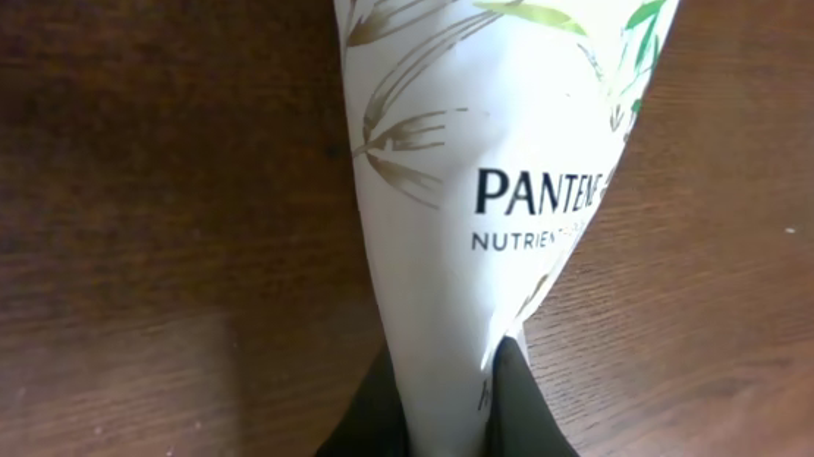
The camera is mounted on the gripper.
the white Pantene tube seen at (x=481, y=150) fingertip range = 5.0 centimeters.
